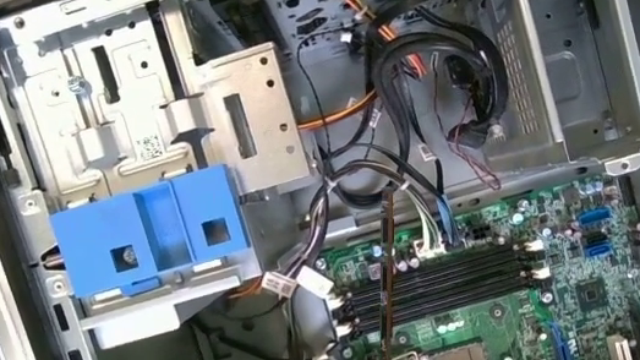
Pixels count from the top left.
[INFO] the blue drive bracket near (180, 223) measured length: 3.2 inches
